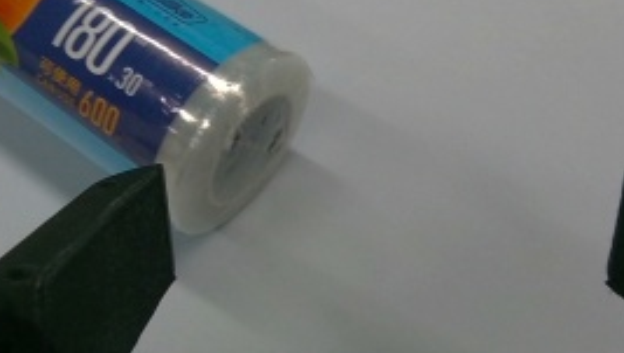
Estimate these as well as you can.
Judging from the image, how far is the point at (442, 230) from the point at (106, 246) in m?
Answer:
0.121
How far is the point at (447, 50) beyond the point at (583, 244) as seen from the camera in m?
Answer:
0.047
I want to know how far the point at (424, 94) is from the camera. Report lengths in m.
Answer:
0.203
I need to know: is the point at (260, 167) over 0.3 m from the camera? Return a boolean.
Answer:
False
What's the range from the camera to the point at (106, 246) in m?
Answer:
0.073
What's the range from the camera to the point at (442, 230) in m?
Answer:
0.170
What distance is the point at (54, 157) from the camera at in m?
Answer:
0.170
